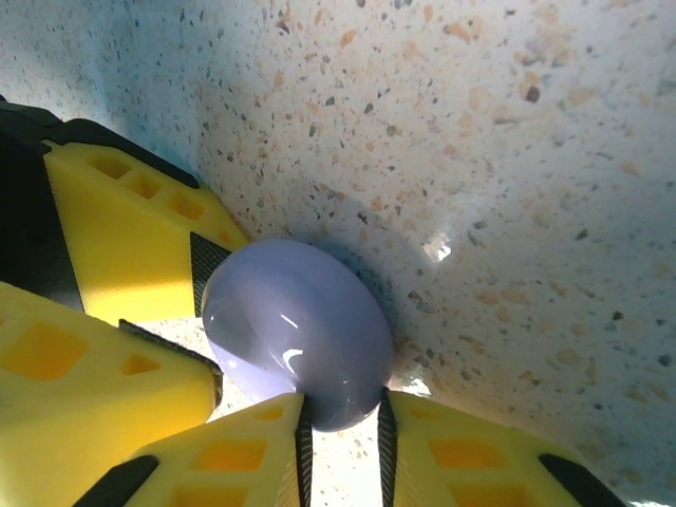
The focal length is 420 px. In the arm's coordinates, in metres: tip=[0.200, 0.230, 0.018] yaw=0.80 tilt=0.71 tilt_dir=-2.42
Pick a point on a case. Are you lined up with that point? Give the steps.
Case: at (296, 327)
Going straight down, the gripper lands at: (345, 411)
Offset right in the picture ≈ -0.007 m
Offset up in the picture ≈ 0.023 m
Picture right, in the arm's axes = (cos(yaw), sin(yaw)) = (cos(0.80), sin(0.80)) = (0.697, 0.717)
Picture up, in the arm's axes = (-sin(yaw), cos(yaw)) = (-0.717, 0.697)
Move = offset right · picture right + offset up · picture up = -0.007 · (0.697, 0.717) + 0.023 · (-0.717, 0.697) = (-0.021, 0.011) m
Target = tip + move = (0.200, 0.230) + (-0.021, 0.011) = (0.179, 0.241) m
Distance to move = √((-0.021)² + 0.011²) = 0.024 m
Lined up (within 0.02 m)? 0.024 ≥ 0.02, so no
